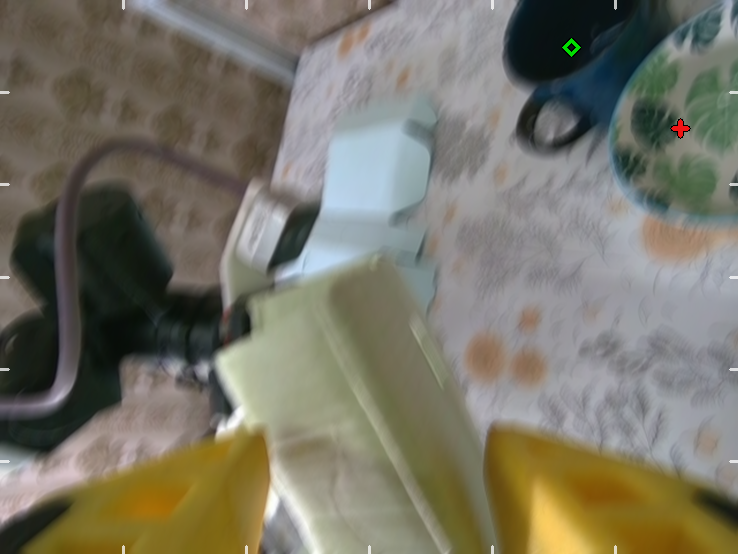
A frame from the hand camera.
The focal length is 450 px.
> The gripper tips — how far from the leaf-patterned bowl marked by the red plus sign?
about 295mm
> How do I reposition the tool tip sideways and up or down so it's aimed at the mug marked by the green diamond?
146mm right, 85mm up
